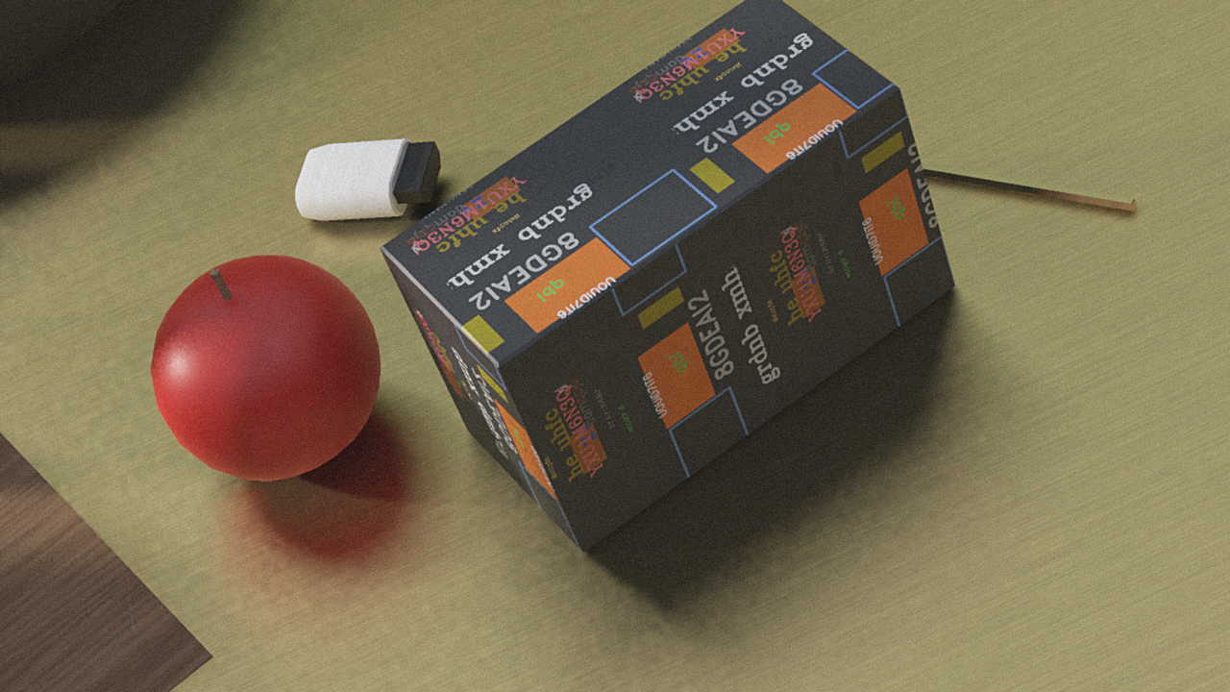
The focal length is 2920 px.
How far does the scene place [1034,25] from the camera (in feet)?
2.807

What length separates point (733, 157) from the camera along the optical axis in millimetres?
740

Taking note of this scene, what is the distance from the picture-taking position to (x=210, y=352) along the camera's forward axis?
30.65 inches

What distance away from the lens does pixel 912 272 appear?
2.564 ft

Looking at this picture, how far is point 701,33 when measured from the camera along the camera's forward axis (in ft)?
2.545

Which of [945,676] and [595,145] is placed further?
[595,145]

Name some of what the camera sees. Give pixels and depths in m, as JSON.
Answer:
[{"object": "plug", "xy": [366, 179], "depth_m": 0.871}]

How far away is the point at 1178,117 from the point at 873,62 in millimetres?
97

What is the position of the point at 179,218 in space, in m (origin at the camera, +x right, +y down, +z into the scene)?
(-0.135, -0.039, 0.904)

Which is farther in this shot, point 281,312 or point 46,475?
point 46,475

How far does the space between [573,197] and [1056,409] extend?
0.137m

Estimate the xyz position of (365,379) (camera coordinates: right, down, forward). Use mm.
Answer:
(-68, 9, 794)

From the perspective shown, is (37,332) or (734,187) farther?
(37,332)

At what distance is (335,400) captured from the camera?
2.574ft

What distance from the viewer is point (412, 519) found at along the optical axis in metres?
0.793

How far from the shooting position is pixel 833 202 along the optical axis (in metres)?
0.750

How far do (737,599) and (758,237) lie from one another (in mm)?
92

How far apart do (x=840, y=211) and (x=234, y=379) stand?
16.6 centimetres
